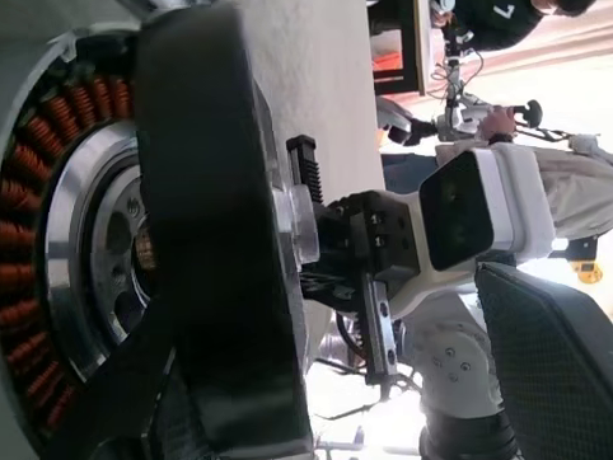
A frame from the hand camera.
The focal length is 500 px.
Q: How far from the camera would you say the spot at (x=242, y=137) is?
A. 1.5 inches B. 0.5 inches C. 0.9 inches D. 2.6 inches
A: D.
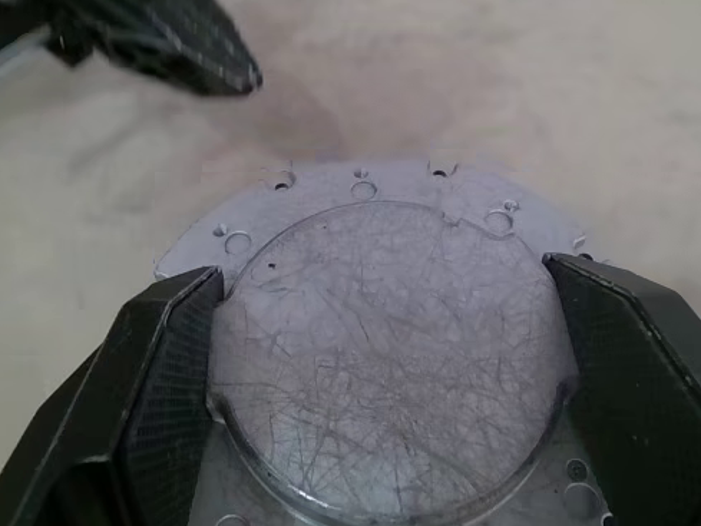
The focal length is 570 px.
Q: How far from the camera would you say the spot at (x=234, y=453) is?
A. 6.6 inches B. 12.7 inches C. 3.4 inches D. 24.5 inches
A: C.
